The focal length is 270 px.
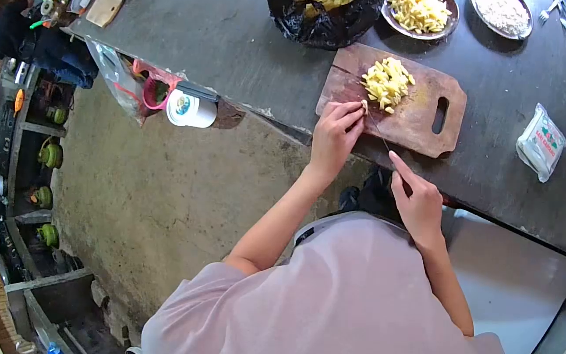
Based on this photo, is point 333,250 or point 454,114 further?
point 454,114

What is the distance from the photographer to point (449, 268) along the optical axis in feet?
1.258

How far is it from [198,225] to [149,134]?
744 mm

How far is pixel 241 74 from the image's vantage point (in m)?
0.580

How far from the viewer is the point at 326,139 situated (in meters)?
0.460

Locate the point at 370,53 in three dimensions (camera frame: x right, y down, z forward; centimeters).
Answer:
(17.6, -25.2, 49.0)

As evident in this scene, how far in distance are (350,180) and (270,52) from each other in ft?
3.111

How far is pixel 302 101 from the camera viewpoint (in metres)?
0.552

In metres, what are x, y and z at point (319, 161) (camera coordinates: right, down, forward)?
(0.065, -0.027, 0.477)

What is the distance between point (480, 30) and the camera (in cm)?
41.9

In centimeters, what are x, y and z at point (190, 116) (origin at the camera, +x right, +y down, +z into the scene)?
(-53.6, -33.4, 145.9)

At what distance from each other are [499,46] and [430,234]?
466mm

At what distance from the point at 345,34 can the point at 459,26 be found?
0.278 metres

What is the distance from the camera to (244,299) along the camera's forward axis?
10.94 inches

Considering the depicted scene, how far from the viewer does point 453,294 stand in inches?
14.46

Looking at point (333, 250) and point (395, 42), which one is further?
point (395, 42)

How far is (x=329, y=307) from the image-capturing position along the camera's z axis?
0.262m

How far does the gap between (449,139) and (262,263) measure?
0.435 m

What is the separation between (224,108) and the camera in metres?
1.590

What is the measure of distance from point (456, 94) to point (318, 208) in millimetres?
1073

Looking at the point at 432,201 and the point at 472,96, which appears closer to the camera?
the point at 432,201

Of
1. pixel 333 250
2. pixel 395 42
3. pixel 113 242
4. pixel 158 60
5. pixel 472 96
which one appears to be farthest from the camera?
pixel 113 242

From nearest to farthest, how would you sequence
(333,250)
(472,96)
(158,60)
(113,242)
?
(333,250), (472,96), (158,60), (113,242)
